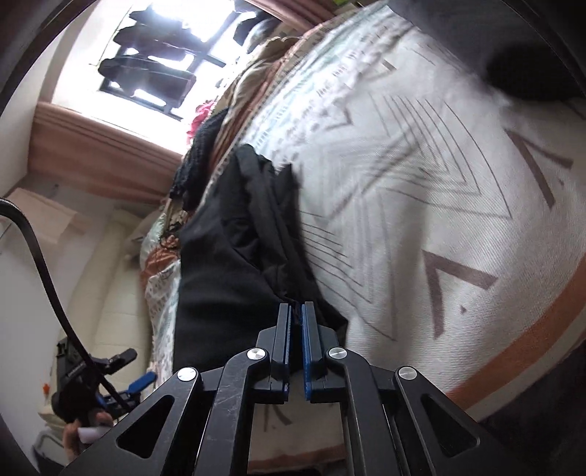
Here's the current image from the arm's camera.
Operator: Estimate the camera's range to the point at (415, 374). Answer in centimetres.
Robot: 6 cm
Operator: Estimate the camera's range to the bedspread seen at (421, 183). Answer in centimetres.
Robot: 11 cm
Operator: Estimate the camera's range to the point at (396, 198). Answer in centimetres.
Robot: 12 cm
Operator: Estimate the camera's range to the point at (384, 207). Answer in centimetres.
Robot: 13 cm
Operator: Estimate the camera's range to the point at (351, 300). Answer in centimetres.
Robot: 13 cm
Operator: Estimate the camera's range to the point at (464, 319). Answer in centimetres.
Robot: 7 cm
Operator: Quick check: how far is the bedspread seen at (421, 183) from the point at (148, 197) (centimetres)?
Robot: 200 cm
